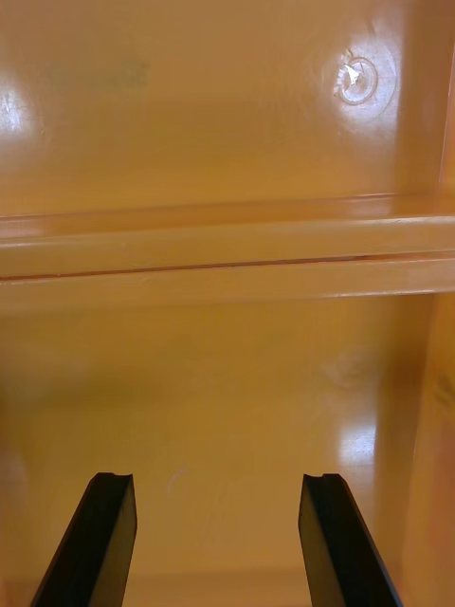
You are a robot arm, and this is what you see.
From the viewpoint of this photo, the spot at pixel (378,490) is 10.3 inches away.
From the viewpoint of this photo, the spot at pixel (196,401) is 9.3 inches away.
From the viewpoint of this photo, the spot at pixel (298,211) is 7.2 inches away.
From the viewpoint of this photo, the spot at pixel (420,497) is 10.0 inches away.
